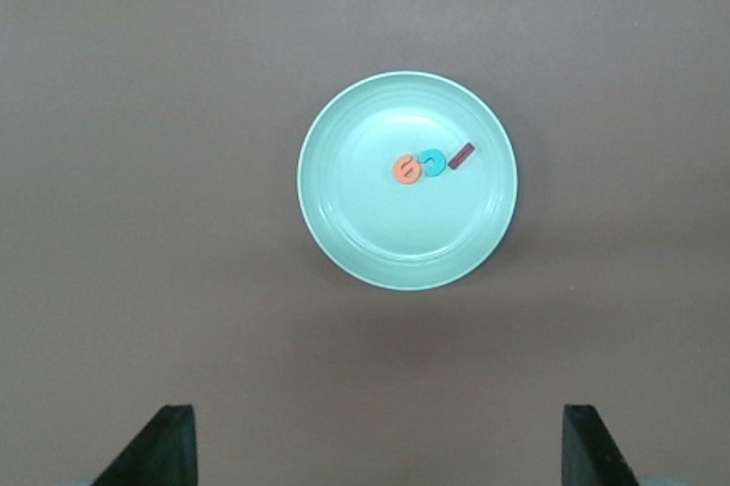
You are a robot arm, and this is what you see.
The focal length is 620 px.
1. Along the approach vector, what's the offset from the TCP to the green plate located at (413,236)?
About 16.3in.
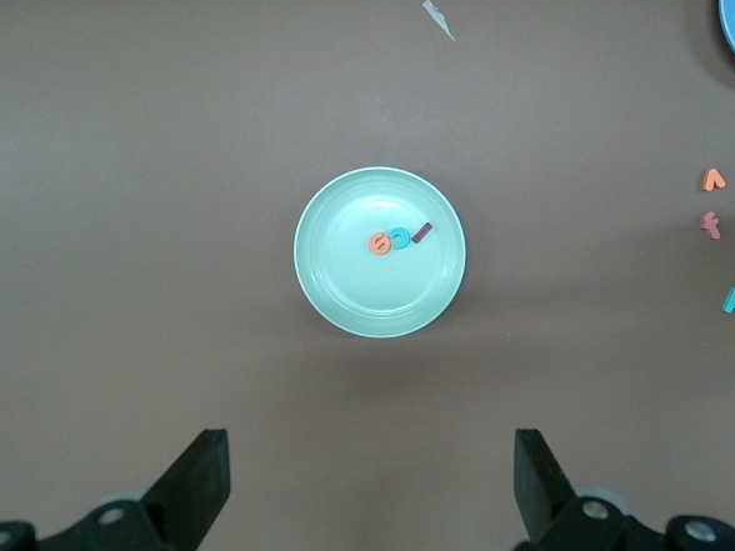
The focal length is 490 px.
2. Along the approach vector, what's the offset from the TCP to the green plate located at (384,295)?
About 16.3in.
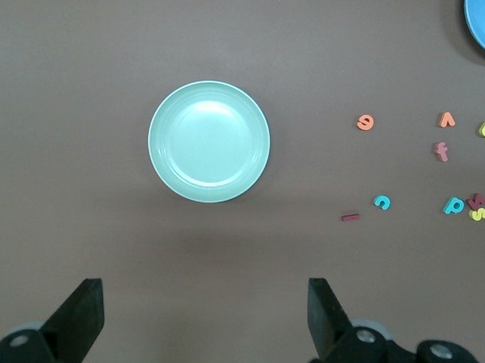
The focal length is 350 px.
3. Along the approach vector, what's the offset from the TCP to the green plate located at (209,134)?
About 16.5in.
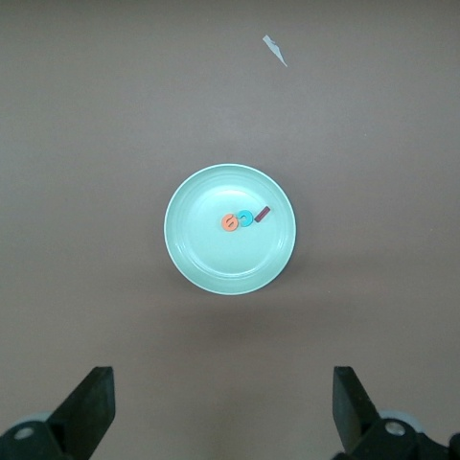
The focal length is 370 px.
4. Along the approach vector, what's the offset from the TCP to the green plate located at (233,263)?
About 16.3in.
